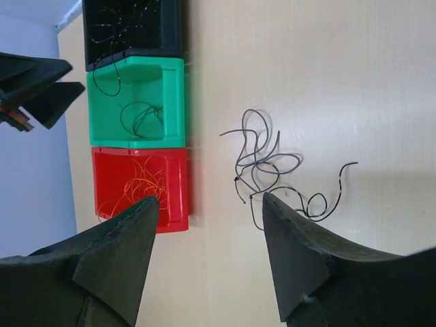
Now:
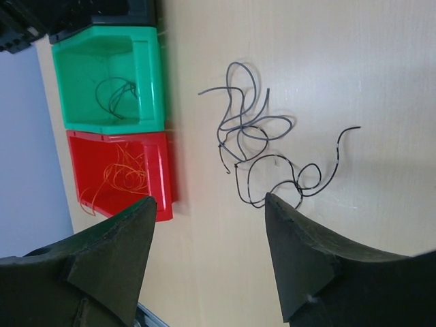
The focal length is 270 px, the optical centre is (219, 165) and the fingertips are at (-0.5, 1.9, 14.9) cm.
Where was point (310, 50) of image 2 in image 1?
[313, 100]
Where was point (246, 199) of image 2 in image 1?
[260, 227]
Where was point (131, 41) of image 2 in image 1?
[161, 70]
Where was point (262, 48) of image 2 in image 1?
[273, 98]
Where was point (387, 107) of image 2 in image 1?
[379, 147]
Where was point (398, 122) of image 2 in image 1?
[388, 159]
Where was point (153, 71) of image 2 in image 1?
[179, 94]
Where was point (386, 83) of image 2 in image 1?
[376, 127]
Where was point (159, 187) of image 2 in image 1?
[177, 199]
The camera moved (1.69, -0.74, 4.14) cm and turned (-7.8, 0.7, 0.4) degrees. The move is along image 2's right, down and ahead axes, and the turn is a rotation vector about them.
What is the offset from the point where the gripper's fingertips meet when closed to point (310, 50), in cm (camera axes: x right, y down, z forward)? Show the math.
Same point in image 1: (313, 100)
Lens distortion: small
With the camera's turn undone = (313, 100) rotated by (7.8, -0.7, -0.4) degrees = (313, 59)
Shift in y = 59 − 50 = 9 px, too small to triangulate
Estimated depth ≈ 22.3 cm
Right of the camera = (x − centre x) × depth / focal length = (310 − 219) × 22.3 / 270 = 7.5 cm
Down from the camera = (y − centre y) × depth / focal length = (50 − 165) × 22.3 / 270 = -9.5 cm
Offset = (right, down, depth) − fingertips = (7.5, -9.5, 22.3) − (-0.5, 1.9, 14.9) = (8.0, -11.4, 7.4) cm
If I closed now, would that point be between the fingertips? no
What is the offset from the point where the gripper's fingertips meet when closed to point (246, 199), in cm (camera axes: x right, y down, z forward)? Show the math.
Same point in image 1: (260, 227)
Lens distortion: small
With the camera's turn undone = (260, 227) rotated by (7.8, -0.7, -0.4) degrees = (256, 189)
Shift in x = 256 − 246 = 10 px
Pixels from centre = 256 − 219 = 37 px
Depth = (focal length × move right − pixels from centre × move ahead) / shift = (270 × 1.69 − 37 × 4.14) / 10 = (456.3 − 153.18) / 10 = 303.12 / 10 = 30.3 cm
Right of the camera = (x − centre x) × depth / focal length = (246 − 219) × 30.3 / 270 = 3.0 cm
Down from the camera = (y − centre y) × depth / focal length = (199 − 165) × 30.3 / 270 = 3.8 cm
Offset = (right, down, depth) − fingertips = (3.0, 3.8, 30.3) − (-0.5, 1.9, 14.9) = (3.5, 1.9, 15.4) cm
If I closed now, would that point be between the fingertips? no
